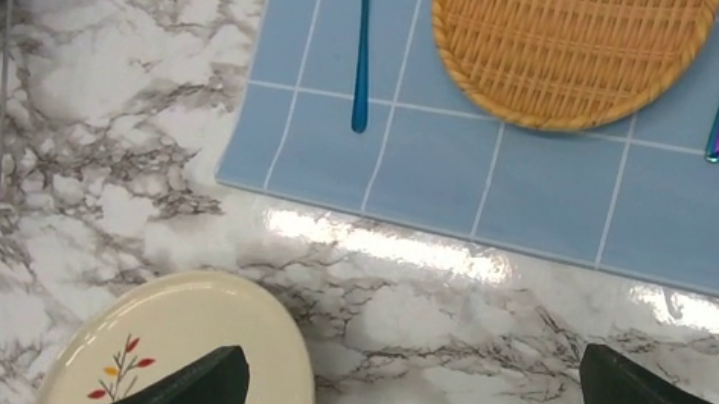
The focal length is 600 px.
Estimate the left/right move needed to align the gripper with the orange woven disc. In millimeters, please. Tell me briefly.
For the orange woven disc: 97 millimeters right.
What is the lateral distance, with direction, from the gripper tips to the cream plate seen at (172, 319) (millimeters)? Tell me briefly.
Approximately 178 millimeters left.
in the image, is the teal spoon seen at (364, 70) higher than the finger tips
Yes.
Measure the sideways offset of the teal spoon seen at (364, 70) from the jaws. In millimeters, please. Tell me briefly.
43 millimeters left or so.
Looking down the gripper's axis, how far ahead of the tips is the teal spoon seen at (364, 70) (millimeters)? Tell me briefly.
Around 317 millimeters to go.
